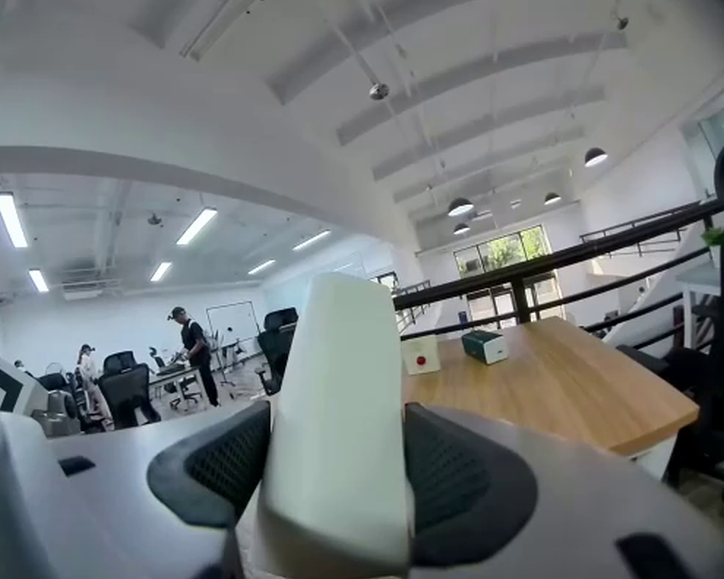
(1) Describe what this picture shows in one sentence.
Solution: A gripper with dark textured pads is around a smooth white object in a bright white office, with a wooden table, black railings, office chairs and people in the background.
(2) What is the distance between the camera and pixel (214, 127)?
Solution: 1.320 m
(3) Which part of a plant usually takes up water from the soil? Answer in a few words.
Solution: The roots
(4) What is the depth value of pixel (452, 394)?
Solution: 0.546 m
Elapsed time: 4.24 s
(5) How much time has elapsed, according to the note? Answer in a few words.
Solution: 4.24 s
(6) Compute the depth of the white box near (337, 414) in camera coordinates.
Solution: 0.085 m
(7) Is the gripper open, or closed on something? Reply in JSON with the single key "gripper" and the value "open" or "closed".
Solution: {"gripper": "closed"}
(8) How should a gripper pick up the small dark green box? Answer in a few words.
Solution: Gently, by two opposite sides
